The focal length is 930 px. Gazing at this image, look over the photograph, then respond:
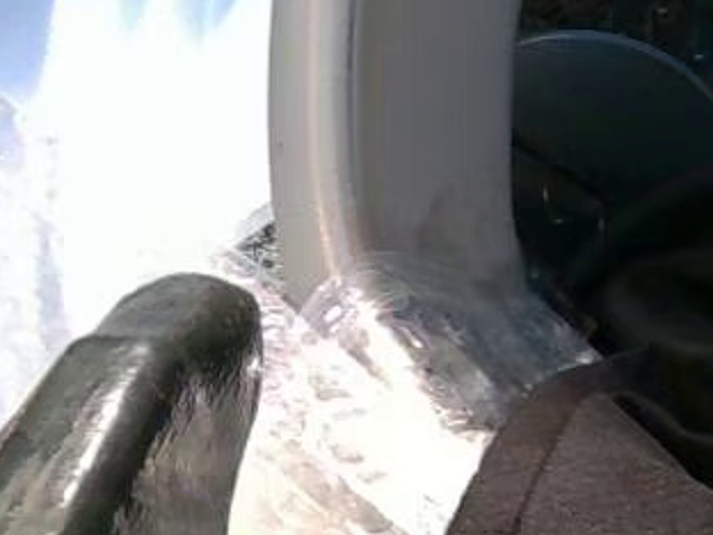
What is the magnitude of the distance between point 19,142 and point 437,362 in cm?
10.0

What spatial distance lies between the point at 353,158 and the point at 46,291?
0.228 ft

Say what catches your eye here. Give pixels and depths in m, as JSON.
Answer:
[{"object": "grey door seal", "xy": [387, 74], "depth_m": 0.184}]

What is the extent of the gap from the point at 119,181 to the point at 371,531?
96mm

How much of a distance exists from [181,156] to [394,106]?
43 millimetres

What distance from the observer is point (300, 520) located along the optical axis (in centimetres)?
11.8

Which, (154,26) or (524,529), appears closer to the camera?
(524,529)

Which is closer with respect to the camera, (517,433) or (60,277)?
(517,433)

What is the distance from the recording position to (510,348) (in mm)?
162

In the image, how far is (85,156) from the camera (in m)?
0.186

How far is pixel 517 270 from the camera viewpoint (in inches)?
8.14

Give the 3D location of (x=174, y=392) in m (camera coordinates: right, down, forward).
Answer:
(-0.014, 0.010, 0.071)

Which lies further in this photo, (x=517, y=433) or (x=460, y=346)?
(x=460, y=346)

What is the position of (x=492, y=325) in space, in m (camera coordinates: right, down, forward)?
(0.025, 0.011, 0.169)

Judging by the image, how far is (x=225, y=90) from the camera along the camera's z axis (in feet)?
0.554

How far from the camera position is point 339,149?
0.571 ft

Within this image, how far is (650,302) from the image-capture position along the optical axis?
172 millimetres

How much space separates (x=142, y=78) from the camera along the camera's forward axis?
0.576ft
